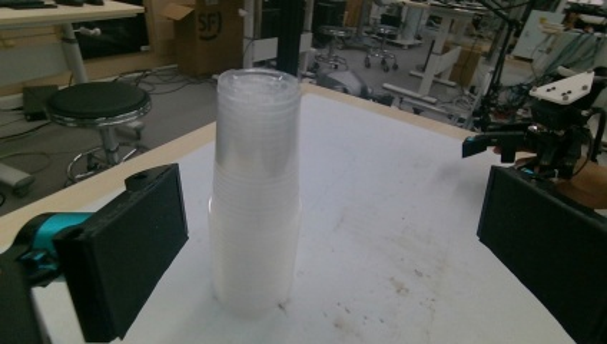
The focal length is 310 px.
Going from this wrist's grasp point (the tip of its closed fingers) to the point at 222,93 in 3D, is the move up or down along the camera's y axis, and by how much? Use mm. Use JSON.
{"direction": "up", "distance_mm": 52}

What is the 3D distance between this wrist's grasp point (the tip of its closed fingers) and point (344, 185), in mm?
322

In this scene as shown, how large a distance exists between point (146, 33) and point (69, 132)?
47.10 inches

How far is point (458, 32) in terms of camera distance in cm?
292.3

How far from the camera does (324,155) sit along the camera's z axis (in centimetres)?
49.5

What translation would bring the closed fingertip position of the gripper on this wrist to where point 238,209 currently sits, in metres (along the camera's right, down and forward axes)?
(-0.052, 0.017, 0.090)

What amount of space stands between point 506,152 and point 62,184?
5.232 feet

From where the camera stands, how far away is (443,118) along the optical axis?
93.28 inches

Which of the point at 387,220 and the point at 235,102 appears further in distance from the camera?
the point at 387,220

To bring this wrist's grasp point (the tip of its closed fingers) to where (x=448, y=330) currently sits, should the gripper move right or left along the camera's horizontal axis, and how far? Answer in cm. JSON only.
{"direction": "right", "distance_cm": 11.6}

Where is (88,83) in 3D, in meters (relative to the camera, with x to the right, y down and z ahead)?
(-0.794, -0.325, 1.135)

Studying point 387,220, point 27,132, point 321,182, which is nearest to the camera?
point 387,220

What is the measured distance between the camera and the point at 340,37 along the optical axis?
315.8cm

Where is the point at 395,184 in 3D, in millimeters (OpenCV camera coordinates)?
(133, 17, 450)

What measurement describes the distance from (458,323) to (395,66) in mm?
3592

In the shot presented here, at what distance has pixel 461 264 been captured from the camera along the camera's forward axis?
335 mm

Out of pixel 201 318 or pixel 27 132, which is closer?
pixel 201 318

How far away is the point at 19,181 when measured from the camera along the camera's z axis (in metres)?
1.210

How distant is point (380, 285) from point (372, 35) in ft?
14.939

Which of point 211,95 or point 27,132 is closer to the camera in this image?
point 27,132

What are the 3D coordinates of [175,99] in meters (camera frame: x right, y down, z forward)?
(-0.896, -0.505, 2.162)

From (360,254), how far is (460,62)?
335.7 cm

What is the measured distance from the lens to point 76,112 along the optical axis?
0.969 m

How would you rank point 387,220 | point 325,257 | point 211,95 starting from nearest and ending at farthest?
point 325,257 → point 387,220 → point 211,95

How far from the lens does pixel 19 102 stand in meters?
1.817

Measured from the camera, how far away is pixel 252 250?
0.723 ft
